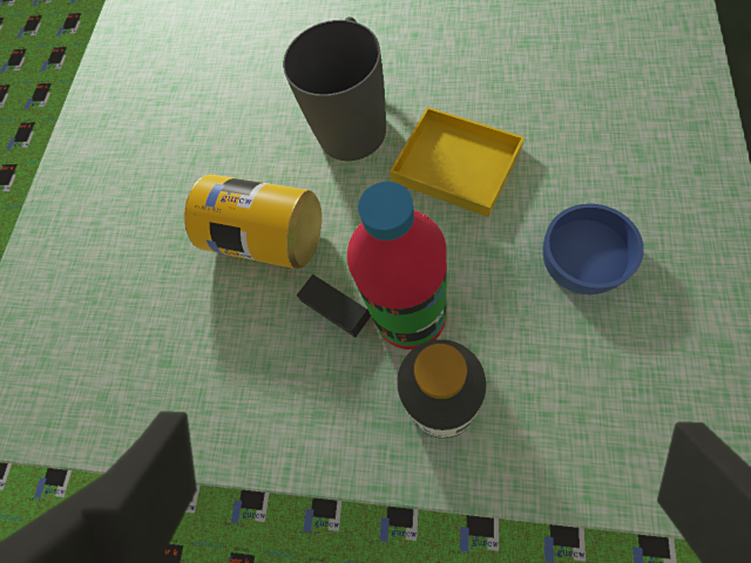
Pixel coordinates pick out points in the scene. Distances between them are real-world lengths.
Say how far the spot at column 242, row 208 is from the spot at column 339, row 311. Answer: 12.5 cm
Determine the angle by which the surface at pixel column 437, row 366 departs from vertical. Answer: 90°
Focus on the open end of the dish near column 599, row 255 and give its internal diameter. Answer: 7.3 cm
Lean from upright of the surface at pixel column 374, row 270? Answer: 27°
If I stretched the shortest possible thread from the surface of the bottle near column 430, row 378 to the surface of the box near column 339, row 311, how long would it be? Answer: 6.7 cm
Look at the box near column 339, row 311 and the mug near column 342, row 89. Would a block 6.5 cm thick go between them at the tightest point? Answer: yes
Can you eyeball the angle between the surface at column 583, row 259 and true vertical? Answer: 90°
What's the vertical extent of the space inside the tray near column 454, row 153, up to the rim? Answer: 1.6 cm
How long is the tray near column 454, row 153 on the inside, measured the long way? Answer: 10.1 cm
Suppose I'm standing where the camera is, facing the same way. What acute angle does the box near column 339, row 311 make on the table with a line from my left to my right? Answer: 35°
